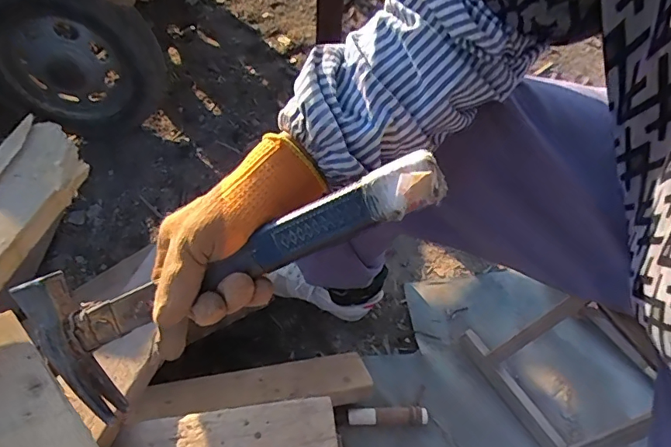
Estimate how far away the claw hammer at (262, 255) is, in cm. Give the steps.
Edge pixels: (27, 331), (446, 191)
True size across the line of sight ≈ 33.5 cm
Size in pixels = √((446 − 27)² + (331 − 191)²) = 442 px
Focal length ≈ 470 px
Distance = focal length × true size / size in pixels = 470 × 33.5 / 442 = 35.6 cm
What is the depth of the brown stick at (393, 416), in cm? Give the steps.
Edge pixels: (347, 417), (428, 415)
True size across the line of sight ≈ 13.9 cm
Size in pixels = √((428 − 347)² + (417 − 415)²) = 81 px
Distance = focal length × true size / size in pixels = 470 × 13.9 / 81 = 80.7 cm
